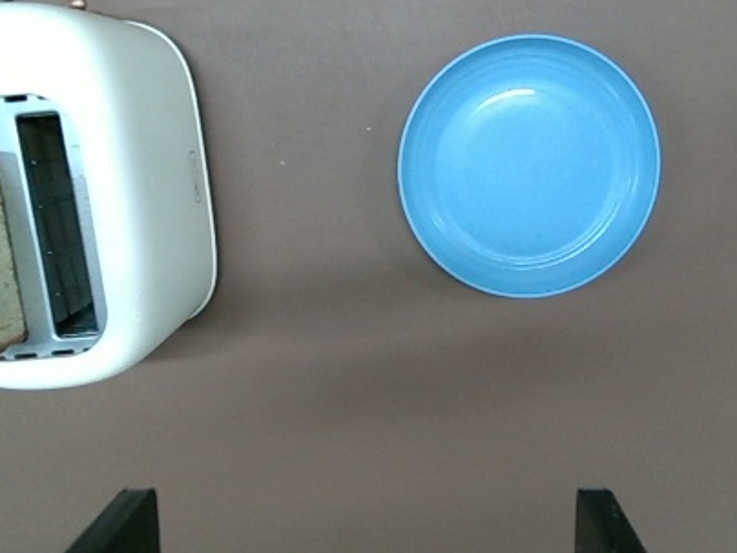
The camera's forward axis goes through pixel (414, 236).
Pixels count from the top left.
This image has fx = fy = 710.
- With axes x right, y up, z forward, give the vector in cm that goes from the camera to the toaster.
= -18.1, 7.4, 38.5
